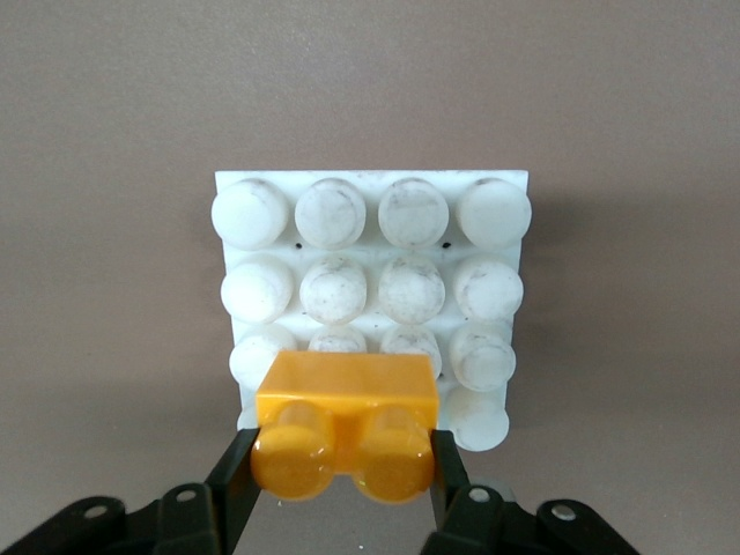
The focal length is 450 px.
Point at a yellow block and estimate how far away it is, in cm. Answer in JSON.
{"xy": [338, 413], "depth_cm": 15.2}
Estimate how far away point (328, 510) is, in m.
0.244
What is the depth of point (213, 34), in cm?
17.1
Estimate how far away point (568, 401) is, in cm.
22.4
